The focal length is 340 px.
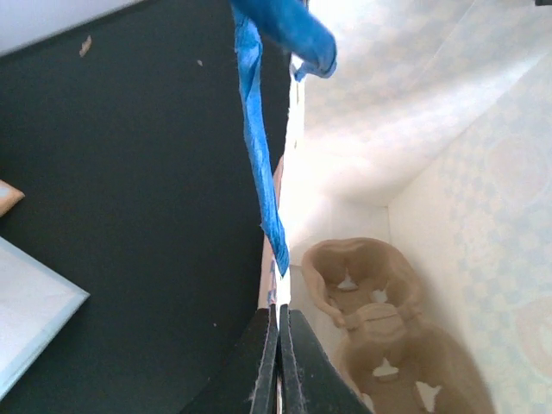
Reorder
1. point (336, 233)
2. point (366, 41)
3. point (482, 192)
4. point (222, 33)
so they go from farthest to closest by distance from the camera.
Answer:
point (222, 33)
point (336, 233)
point (482, 192)
point (366, 41)

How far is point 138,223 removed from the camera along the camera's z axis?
0.39 m

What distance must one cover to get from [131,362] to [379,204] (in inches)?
11.88

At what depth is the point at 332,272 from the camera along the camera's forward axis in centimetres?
33.8

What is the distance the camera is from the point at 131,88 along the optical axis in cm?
47.3

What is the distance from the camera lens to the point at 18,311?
0.29 metres

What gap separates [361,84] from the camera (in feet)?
0.75

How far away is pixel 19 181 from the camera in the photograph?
0.38 meters

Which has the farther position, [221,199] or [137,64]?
[137,64]

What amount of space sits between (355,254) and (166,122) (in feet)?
1.01

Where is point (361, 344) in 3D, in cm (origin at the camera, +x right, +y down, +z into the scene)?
(6.8, 10.9, 27.2)

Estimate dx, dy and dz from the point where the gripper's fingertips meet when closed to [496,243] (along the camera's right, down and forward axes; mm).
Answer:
(149, -10, 133)

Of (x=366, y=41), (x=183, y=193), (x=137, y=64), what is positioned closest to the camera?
(x=366, y=41)

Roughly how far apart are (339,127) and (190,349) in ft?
0.86

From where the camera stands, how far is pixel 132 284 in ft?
1.18

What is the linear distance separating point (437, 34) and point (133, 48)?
46.7 centimetres

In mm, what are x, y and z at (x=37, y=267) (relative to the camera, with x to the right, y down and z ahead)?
(-235, 57, 327)

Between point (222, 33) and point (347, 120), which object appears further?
point (222, 33)

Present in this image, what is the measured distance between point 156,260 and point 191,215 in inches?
2.69

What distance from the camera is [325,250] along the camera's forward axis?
1.094ft

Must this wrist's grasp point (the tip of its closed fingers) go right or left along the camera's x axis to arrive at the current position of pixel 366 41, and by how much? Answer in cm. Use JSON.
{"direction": "right", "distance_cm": 5.2}

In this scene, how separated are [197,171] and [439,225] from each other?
0.960 ft

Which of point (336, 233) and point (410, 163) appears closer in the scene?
point (410, 163)

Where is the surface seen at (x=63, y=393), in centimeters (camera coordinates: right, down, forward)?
(-19.5, 16.8, 30.5)

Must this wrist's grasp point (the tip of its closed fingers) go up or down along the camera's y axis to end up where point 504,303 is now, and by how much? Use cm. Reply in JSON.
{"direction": "down", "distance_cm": 2.9}

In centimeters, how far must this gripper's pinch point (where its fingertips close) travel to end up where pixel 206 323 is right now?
28.9

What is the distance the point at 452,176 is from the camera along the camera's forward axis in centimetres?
26.8
